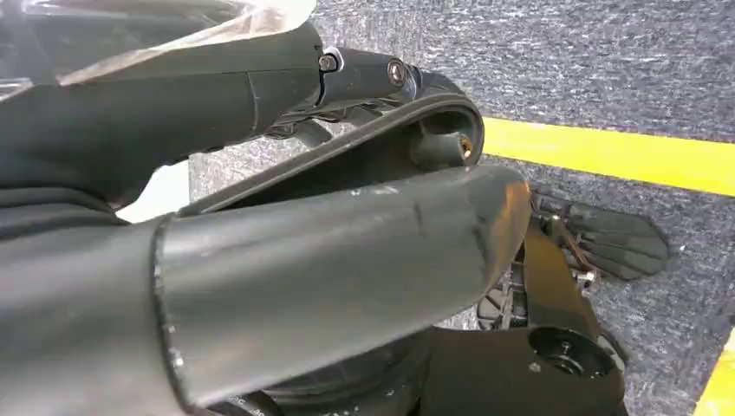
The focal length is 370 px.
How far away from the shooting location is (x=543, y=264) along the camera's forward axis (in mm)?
392

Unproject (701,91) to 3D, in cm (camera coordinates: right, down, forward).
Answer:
(43.7, -15.8, 49.0)

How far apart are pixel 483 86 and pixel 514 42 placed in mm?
85

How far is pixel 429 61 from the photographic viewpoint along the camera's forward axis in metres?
0.723

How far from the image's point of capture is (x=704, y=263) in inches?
20.47

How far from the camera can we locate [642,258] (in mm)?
552

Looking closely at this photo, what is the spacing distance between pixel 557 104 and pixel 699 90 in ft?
0.575

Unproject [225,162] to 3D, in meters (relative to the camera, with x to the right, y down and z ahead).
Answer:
(-0.509, -0.163, 1.271)

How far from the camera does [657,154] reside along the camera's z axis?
53.0 centimetres

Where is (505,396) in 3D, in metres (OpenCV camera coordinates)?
(0.069, 0.097, 0.192)

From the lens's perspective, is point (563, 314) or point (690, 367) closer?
point (563, 314)

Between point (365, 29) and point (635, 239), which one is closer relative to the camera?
point (635, 239)

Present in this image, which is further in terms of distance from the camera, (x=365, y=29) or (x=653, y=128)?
(x=365, y=29)

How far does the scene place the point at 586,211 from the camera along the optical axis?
593 mm

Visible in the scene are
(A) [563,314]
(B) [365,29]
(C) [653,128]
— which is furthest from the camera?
(B) [365,29]

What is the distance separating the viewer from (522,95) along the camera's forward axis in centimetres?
63.0

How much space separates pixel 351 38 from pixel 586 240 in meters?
0.629

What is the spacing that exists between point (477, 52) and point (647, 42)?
0.832 feet

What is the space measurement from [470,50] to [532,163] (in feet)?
0.766

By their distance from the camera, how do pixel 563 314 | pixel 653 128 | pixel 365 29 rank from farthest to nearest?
pixel 365 29, pixel 653 128, pixel 563 314

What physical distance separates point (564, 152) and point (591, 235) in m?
0.141

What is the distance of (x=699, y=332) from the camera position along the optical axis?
1.766 feet

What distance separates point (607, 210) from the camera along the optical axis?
575 millimetres
